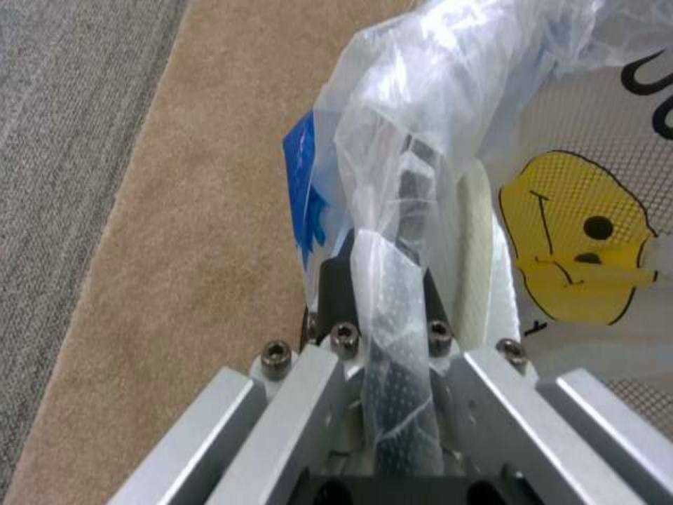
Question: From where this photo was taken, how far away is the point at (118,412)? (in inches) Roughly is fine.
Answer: Around 14 inches

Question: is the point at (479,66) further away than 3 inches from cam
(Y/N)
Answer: Y

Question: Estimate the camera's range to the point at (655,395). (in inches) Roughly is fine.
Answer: Around 8 inches

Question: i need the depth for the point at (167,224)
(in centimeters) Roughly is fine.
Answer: Around 42 centimeters

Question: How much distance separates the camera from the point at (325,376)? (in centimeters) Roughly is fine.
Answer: Around 8 centimeters

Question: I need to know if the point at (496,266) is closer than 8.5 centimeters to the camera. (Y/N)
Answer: N

